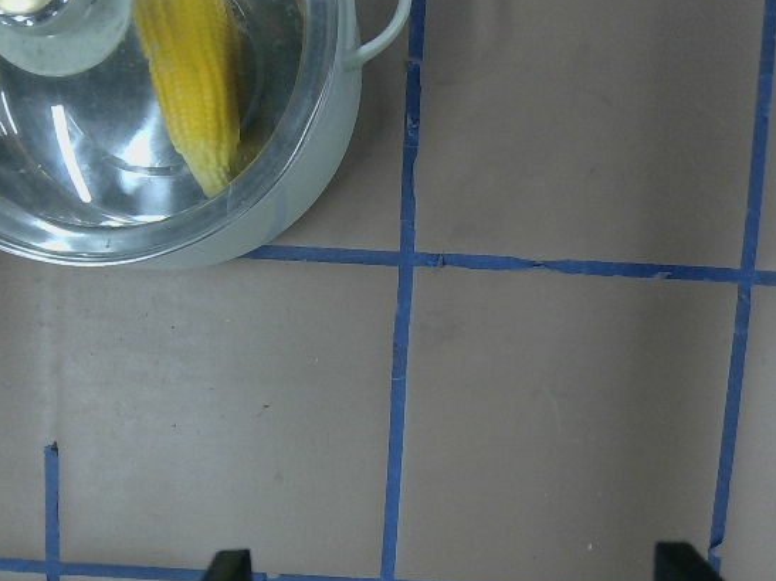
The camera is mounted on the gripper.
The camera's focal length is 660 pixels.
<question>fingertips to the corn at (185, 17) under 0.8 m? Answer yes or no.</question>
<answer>Yes.</answer>
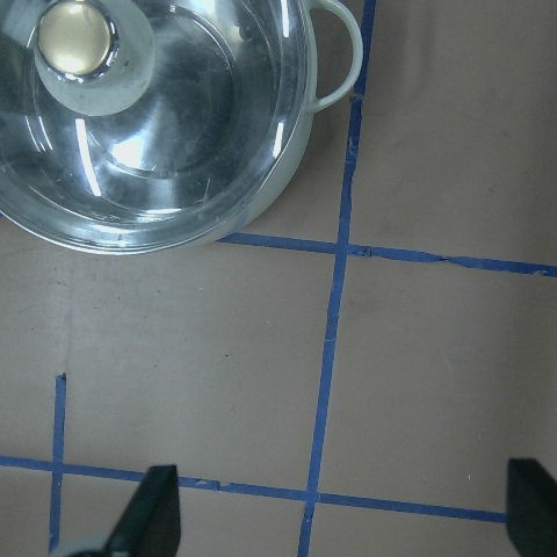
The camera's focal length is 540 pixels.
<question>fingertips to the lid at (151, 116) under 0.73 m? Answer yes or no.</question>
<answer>Yes.</answer>
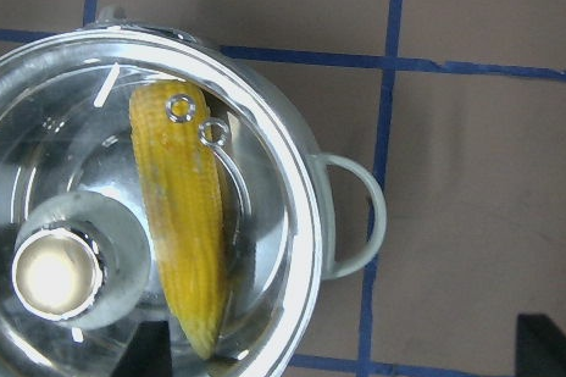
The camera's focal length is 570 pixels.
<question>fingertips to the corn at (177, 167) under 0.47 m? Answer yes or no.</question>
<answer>Yes.</answer>
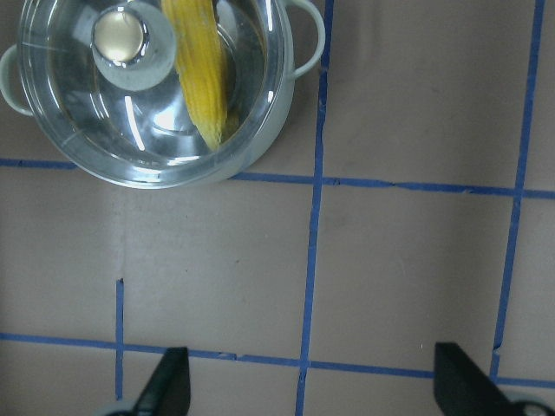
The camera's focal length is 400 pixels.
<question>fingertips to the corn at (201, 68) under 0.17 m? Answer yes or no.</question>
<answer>No.</answer>
